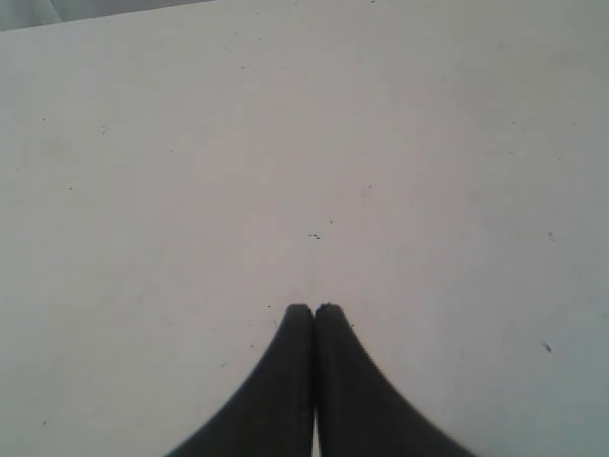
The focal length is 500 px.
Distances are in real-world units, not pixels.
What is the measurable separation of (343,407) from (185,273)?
24.5 centimetres

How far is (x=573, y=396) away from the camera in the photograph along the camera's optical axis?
0.726ft

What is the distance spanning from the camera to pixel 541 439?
21.1 cm

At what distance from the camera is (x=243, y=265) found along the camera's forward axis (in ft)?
1.002

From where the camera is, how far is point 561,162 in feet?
1.073

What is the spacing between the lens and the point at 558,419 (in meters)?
0.215

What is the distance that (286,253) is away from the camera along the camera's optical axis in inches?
12.10

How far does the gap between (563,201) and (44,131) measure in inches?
17.20

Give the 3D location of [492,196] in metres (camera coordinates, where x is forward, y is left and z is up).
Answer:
(0.315, -0.118, 0.020)

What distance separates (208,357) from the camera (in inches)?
10.43

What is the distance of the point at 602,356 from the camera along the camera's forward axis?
0.232 m

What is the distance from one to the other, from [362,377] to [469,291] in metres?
0.198

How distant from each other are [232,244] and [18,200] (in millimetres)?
193

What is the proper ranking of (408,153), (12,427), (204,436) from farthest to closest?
(408,153) > (12,427) > (204,436)

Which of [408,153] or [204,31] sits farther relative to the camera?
[204,31]

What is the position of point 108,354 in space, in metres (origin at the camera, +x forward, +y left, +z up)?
(0.277, 0.106, -0.068)

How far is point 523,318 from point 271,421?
0.212 metres

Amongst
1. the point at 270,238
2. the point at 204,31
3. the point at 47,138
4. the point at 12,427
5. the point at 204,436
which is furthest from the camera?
the point at 204,31

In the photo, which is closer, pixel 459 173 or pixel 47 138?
pixel 459 173

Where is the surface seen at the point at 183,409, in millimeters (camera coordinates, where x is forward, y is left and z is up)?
(247, 58, -87)

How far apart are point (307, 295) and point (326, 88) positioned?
9.06 inches

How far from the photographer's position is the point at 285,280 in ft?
0.959

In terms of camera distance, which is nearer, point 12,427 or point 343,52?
point 12,427
